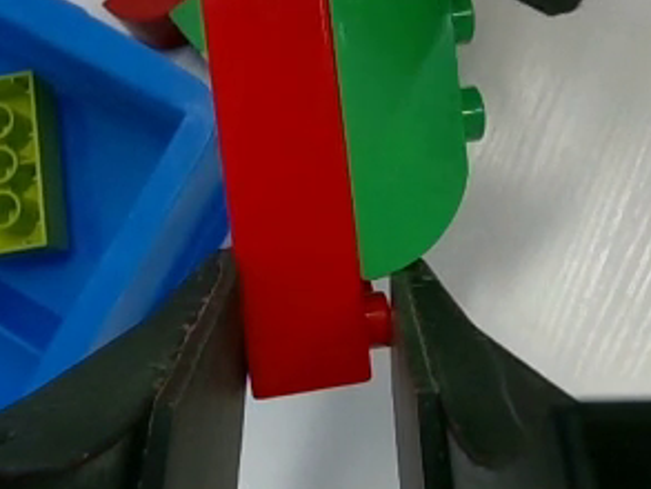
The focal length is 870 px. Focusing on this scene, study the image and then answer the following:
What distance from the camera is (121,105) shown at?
313 millimetres

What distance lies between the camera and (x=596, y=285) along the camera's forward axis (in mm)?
300

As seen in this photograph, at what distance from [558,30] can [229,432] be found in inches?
9.36

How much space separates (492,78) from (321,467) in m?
0.150

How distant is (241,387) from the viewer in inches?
5.24

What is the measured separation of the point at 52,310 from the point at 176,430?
250 mm

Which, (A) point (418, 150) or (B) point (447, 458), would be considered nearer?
(B) point (447, 458)

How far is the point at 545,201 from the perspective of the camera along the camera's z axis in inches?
12.03

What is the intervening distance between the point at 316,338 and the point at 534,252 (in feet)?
0.599

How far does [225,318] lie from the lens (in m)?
0.120

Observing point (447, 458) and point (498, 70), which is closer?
point (447, 458)

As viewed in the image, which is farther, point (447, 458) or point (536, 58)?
point (536, 58)

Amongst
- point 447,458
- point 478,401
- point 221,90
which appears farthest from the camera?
point 221,90

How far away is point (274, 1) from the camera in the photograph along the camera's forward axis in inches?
5.08

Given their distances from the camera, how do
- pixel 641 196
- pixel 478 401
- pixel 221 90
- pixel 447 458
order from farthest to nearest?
pixel 641 196 > pixel 221 90 > pixel 478 401 > pixel 447 458

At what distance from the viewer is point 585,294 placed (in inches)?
11.83

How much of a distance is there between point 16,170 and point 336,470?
0.498 ft

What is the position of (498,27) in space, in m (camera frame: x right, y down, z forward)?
(0.064, -0.080, 0.314)

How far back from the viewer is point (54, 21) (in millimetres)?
250

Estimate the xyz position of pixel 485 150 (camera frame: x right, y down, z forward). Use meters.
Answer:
(0.058, -0.034, 0.310)

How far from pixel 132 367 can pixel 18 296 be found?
0.238 m

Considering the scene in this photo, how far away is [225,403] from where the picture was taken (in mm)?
118

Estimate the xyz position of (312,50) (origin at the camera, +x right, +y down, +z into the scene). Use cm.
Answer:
(-0.2, -3.0, 13.0)
